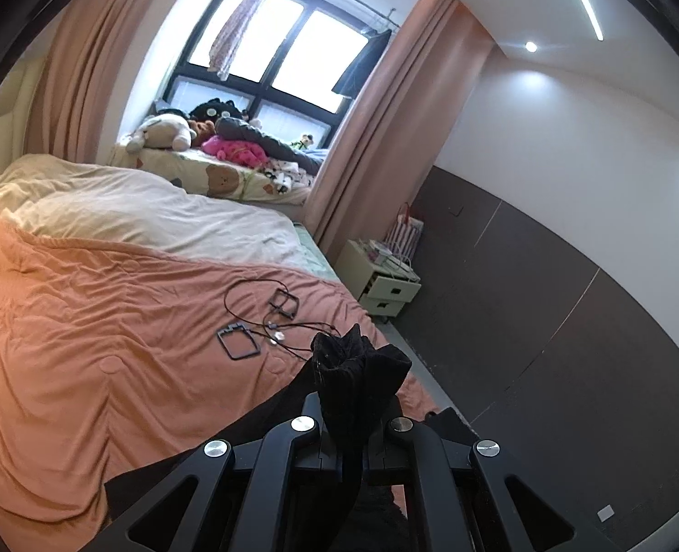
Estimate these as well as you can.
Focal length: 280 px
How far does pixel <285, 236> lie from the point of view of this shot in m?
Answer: 1.27 m.
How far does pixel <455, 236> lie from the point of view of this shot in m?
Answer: 1.63 m.
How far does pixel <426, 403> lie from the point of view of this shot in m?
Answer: 0.75 m.
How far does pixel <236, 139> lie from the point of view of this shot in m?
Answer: 1.46 m.
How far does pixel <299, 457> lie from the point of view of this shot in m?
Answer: 0.07 m.
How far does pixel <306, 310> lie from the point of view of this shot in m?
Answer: 0.85 m.
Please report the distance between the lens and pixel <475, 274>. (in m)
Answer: 1.49 m.
